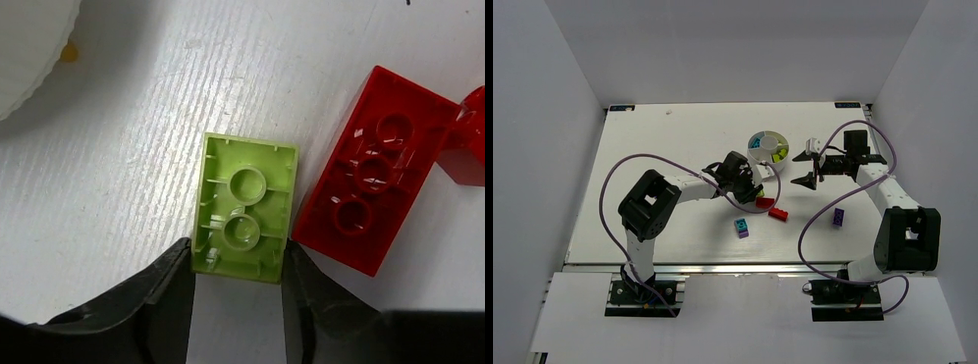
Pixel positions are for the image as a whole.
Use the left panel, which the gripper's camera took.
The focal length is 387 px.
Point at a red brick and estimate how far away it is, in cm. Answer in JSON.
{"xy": [373, 183], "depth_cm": 13.0}
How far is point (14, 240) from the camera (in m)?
0.156
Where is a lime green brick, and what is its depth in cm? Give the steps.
Location: (245, 208)
Endpoints: (234, 277), (252, 139)
Size in pixels = sqrt((252 - 234)^2 + (277 - 139)^2) = 139 px
Physical size ≈ 4.7 cm
Distance from the camera = focal length * physical size / size in pixels = 387 * 4.7 / 139 = 13.1 cm
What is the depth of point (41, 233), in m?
0.156
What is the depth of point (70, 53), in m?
0.145
